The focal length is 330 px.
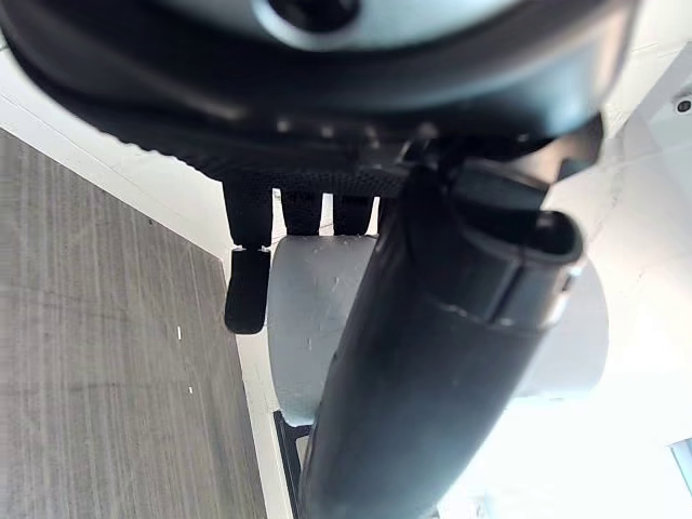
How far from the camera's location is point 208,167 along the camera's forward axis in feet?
0.246

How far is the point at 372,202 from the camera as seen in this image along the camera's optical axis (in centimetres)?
12.3

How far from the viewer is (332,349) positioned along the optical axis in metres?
0.096

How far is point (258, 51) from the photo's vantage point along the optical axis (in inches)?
1.75

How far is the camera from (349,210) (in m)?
0.126

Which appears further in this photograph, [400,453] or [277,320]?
[277,320]

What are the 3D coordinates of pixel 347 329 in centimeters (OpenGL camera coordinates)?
(-0.3, -1.1, -6.5)

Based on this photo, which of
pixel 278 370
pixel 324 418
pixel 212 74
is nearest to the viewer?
pixel 212 74

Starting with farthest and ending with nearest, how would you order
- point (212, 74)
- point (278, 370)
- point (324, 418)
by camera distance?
point (278, 370), point (324, 418), point (212, 74)

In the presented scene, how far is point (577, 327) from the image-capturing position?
0.102m

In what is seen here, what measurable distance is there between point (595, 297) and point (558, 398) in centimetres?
3.4

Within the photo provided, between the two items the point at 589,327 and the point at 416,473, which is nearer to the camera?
the point at 416,473

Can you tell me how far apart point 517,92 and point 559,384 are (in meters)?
0.094

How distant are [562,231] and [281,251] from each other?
87mm

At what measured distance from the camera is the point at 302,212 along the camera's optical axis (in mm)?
124

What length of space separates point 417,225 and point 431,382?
0.084 feet

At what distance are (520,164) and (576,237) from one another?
0.016 m

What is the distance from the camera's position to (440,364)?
0.052 metres

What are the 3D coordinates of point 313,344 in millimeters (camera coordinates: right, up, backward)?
(-14, -21, -96)

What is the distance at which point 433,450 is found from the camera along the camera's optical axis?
61 millimetres

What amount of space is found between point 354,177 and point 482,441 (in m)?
0.066

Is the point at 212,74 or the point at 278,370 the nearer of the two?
the point at 212,74

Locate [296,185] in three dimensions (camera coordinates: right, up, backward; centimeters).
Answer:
(-1.8, 2.4, -9.1)
